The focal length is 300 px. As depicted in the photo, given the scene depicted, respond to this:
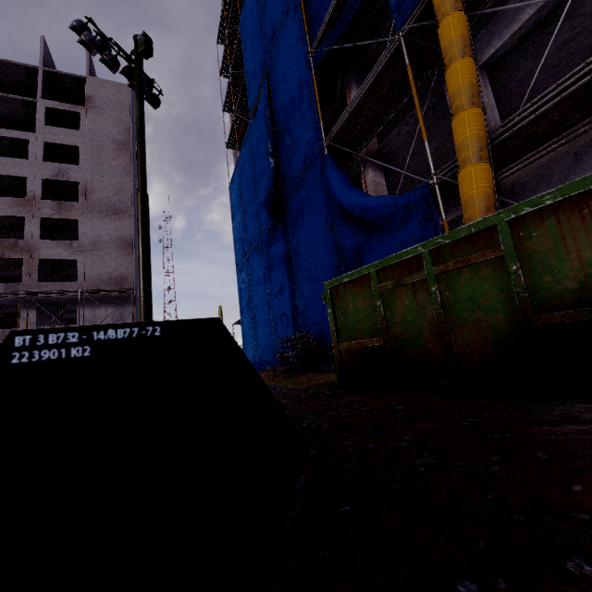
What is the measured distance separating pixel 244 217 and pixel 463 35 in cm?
1823

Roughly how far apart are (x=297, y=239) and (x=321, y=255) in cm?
242

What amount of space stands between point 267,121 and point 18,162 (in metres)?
27.6

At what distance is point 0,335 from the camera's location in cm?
2442

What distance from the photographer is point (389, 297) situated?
3.90m

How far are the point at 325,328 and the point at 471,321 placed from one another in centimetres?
829

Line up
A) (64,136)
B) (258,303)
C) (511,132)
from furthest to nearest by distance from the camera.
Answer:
(64,136), (258,303), (511,132)

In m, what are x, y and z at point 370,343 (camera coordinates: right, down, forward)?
(1.03, 0.66, 4.09)

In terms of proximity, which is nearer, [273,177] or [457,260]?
[457,260]

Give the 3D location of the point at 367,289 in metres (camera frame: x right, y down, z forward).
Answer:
(1.02, -0.09, 4.21)

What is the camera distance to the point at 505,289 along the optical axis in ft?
9.25

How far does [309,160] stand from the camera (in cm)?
1191

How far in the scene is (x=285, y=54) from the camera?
13719mm

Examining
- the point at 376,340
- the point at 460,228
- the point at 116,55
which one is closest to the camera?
the point at 460,228

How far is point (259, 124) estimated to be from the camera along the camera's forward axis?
55.7 feet

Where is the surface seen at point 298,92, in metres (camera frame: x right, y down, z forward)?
(0.10, -8.68, 12.60)

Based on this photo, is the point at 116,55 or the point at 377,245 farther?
the point at 116,55

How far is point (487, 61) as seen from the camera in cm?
730

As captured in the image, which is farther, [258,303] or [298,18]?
[258,303]

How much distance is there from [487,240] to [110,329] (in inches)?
130

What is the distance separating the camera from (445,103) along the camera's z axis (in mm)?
9070

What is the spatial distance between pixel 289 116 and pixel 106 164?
26.2 metres

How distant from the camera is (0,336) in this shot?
2441 centimetres
